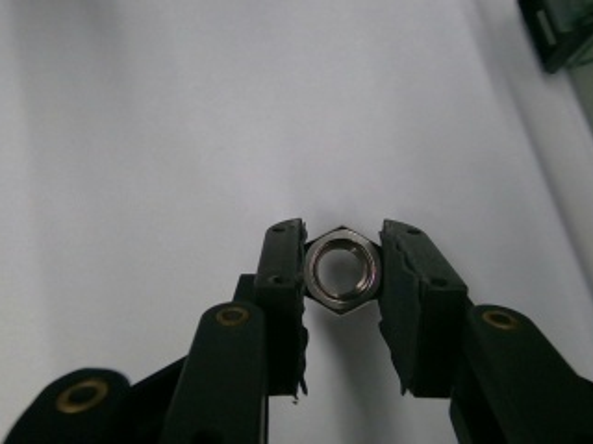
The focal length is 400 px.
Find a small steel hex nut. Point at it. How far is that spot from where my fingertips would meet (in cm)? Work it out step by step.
Where the fingertips would meet: at (333, 245), depth ≈ 11.2 cm
Small steel hex nut: at (341, 239), depth ≈ 9.6 cm
Forward = object depth - fingertip depth = 9.6 - 11.2 = -1.6 cm
Right of the fingertips ≈ 0.1 cm
Down from the fingertips ≈ -0.2 cm
Total distance = sqrt(forward^2 + right^2 + down^2) = sqrt((-1.6)^2 + 0.1^2 + (-0.2)^2) = 1.6 cm
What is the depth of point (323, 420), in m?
0.12
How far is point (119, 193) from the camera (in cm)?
13.5
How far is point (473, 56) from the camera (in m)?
0.13
